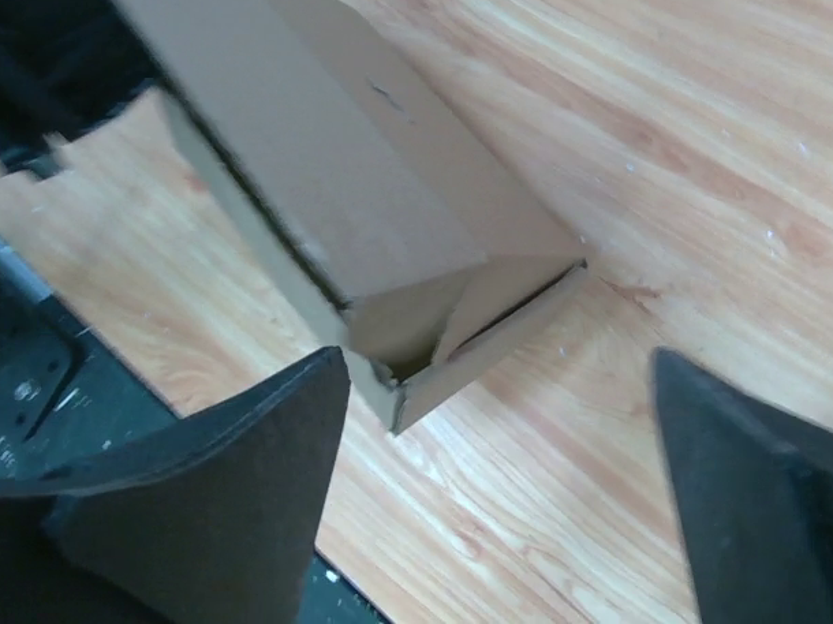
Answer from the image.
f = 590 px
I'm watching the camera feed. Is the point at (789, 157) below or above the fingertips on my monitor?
above

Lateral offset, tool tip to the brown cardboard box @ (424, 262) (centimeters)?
1.5 centimetres to the left

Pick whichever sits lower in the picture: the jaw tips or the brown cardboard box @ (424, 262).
the jaw tips

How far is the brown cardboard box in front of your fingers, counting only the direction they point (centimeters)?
2.5 centimetres

